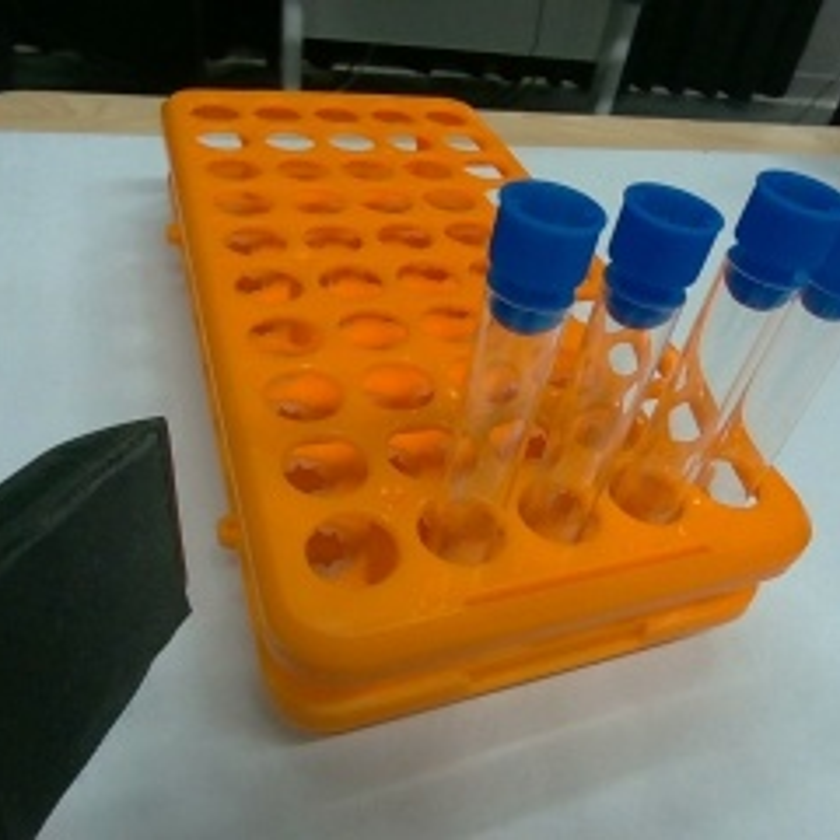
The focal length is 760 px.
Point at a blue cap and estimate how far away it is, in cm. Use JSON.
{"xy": [547, 218], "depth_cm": 11.3}
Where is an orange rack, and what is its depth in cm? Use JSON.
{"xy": [334, 187], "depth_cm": 25.2}
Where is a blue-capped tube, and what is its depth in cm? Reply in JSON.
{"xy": [666, 229], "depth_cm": 11.3}
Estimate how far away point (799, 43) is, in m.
2.500
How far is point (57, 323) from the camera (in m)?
0.250
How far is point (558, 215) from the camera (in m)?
0.113
